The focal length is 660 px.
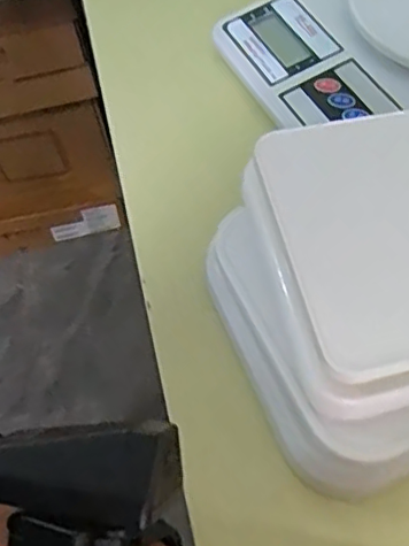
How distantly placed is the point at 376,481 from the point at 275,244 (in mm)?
108

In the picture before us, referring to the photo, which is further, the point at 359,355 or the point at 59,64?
the point at 59,64

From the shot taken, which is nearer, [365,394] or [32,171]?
[365,394]

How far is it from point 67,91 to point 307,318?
0.873 metres

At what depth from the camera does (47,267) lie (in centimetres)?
127.8

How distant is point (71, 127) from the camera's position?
43.79 inches

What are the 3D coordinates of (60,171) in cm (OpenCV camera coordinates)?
(-25.2, -18.1, 118.9)

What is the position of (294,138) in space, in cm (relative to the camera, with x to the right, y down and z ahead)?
(4.2, -6.3, 30.1)

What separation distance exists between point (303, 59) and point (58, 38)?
1.983ft

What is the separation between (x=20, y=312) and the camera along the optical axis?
124.6cm

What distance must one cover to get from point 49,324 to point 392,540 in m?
1.014

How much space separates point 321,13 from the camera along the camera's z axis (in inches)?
16.66

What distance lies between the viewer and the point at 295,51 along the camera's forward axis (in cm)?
41.7

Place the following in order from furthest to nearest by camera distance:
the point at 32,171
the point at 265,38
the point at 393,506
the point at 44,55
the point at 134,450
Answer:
the point at 32,171
the point at 44,55
the point at 265,38
the point at 393,506
the point at 134,450

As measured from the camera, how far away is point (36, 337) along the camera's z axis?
1.233m

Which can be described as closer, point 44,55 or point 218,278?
point 218,278

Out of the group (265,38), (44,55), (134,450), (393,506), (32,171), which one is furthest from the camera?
(32,171)

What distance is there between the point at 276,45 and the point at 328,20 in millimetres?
39

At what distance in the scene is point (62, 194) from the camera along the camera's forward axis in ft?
4.024

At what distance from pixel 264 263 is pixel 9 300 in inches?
40.33

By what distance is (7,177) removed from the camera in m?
1.176

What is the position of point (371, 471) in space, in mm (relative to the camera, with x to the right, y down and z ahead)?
(71, 83, 286)

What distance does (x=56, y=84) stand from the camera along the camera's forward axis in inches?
40.16
